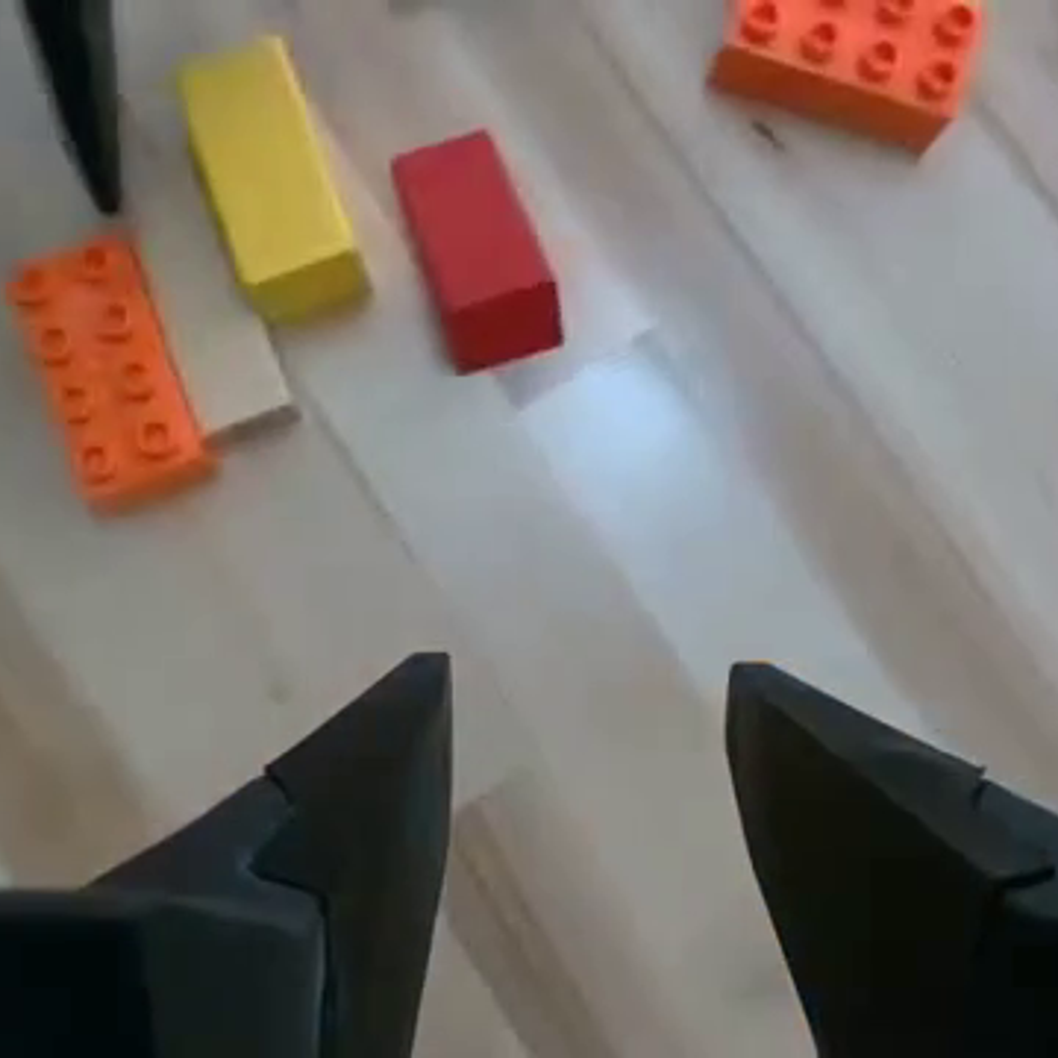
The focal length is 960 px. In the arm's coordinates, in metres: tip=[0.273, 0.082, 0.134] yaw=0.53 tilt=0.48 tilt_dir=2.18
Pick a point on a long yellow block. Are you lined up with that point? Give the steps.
Long yellow block: pixel (242, 98)
Going straight down, the gripper lands at: (569, 675)
Gap right in the picture ≈ -0.082 m
Gap up in the picture ≈ 0.142 m
Picture right, in the arm's axes = (cos(yaw), sin(yaw)) = (cos(0.53), sin(0.53)) = (0.863, 0.506)
Picture up, in the arm's axes = (-sin(yaw), cos(yaw)) = (-0.506, 0.863)
Move = gap right · picture right + gap up · picture up = -0.082 · (0.863, 0.506) + 0.142 · (-0.506, 0.863) = (-0.143, 0.081) m
New position = tip + move = (0.273, 0.082) + (-0.143, 0.081) = (0.130, 0.163) m
Distance to move = √((-0.143)² + 0.081²) = 0.164 m
Lined up (within 0.02 m)? 0.164 ≥ 0.02, so no
